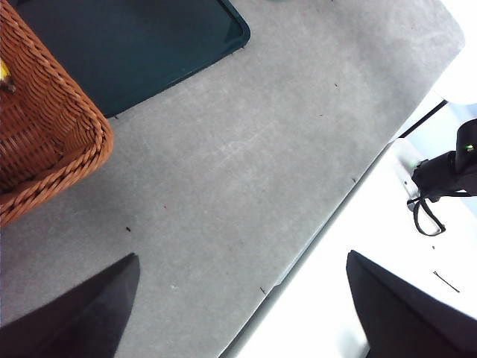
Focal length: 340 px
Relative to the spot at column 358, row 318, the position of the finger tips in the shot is higher.
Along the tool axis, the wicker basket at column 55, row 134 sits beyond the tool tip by 20.7 cm.
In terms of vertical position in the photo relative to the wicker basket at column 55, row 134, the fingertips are further down.
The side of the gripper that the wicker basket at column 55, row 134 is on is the left.
